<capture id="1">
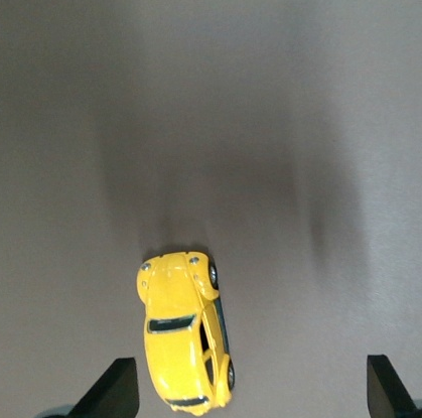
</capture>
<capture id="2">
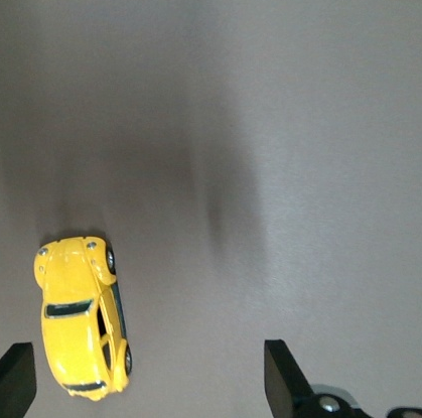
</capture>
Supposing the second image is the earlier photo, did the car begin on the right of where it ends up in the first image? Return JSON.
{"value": "no"}
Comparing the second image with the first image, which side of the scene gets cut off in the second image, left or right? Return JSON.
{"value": "left"}
